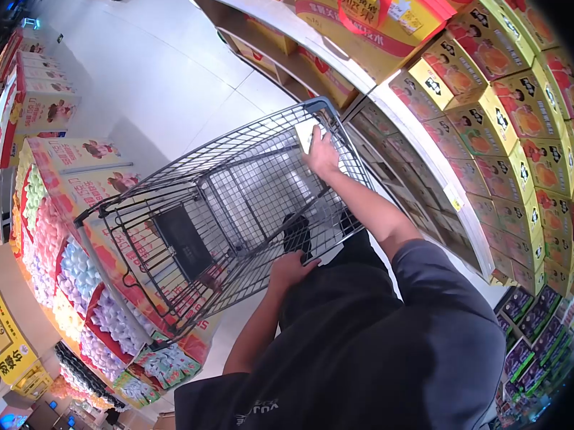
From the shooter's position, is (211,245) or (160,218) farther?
(211,245)

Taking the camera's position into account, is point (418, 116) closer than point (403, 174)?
Yes

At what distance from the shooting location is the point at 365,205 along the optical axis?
0.41m

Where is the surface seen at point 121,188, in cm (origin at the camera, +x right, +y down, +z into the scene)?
(-101.4, -17.4, 107.4)

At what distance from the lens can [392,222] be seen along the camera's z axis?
356 mm

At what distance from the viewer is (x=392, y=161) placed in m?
0.81

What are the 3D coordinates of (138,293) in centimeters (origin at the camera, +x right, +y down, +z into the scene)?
(-60.5, 32.4, 71.5)

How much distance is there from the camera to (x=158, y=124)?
1.26 metres

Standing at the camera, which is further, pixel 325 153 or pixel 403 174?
pixel 403 174

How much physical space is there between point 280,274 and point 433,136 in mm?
550

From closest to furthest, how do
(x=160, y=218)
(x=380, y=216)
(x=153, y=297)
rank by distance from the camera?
1. (x=380, y=216)
2. (x=160, y=218)
3. (x=153, y=297)

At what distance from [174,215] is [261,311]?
50.3 centimetres

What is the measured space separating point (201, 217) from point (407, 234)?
76.2cm

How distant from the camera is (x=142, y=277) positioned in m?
0.81

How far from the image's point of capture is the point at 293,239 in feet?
2.67

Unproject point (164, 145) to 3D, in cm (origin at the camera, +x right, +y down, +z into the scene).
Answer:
(-83.2, -48.6, 129.0)

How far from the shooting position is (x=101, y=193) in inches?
35.17

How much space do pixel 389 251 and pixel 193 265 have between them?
0.65 meters

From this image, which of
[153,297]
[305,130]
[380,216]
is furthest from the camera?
[153,297]

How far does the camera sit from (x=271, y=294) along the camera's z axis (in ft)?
1.64

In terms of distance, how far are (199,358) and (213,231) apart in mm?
563

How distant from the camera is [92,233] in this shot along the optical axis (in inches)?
27.66

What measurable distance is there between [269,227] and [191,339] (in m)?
0.60
